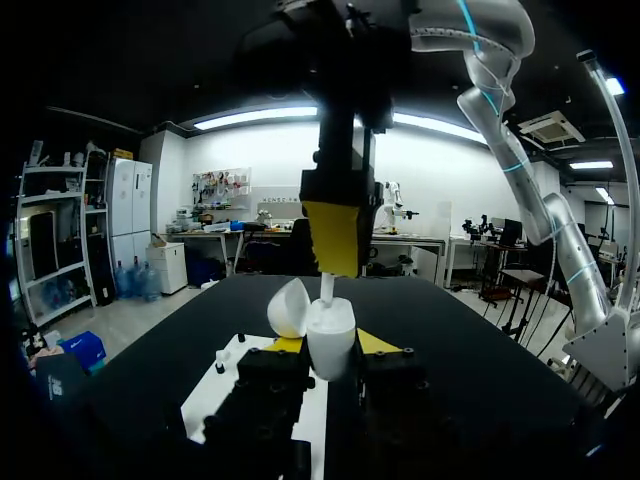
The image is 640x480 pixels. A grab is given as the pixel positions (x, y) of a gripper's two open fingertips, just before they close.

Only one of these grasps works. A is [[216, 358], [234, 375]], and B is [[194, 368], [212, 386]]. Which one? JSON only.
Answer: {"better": "A", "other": "misses"}

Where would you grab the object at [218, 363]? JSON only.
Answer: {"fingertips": [[209, 371], [235, 363]]}

